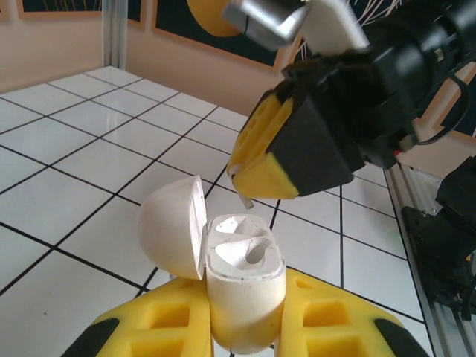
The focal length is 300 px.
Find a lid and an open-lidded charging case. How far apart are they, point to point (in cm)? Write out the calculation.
Lid: at (172, 216), depth ≈ 6.9 cm
Open-lidded charging case: at (233, 247), depth ≈ 8.1 cm
Gap in the image plane ≈ 1.7 cm
Depth gap = 8.1 - 6.9 = 1.2 cm
Straight-line distance = √(gap in the image plane² + depth gap²) = √(1.7² + 1.2²) = 2.1 cm
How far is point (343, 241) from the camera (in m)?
0.41
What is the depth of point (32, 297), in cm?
24.9
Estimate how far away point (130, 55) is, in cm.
77.3
